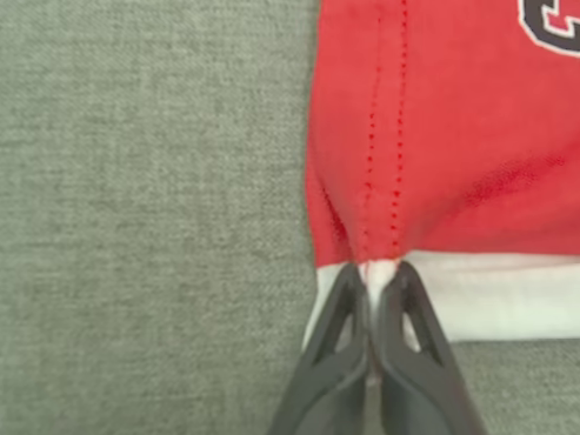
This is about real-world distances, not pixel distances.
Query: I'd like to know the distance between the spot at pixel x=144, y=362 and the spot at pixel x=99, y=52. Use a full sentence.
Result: The distance from the spot at pixel x=144, y=362 to the spot at pixel x=99, y=52 is 2.3 inches.
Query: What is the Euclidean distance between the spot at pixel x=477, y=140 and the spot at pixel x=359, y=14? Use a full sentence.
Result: The distance from the spot at pixel x=477, y=140 to the spot at pixel x=359, y=14 is 1.3 inches.
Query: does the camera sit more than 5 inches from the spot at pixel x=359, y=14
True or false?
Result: false
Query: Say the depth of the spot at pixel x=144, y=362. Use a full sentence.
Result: The depth of the spot at pixel x=144, y=362 is 3.7 inches.
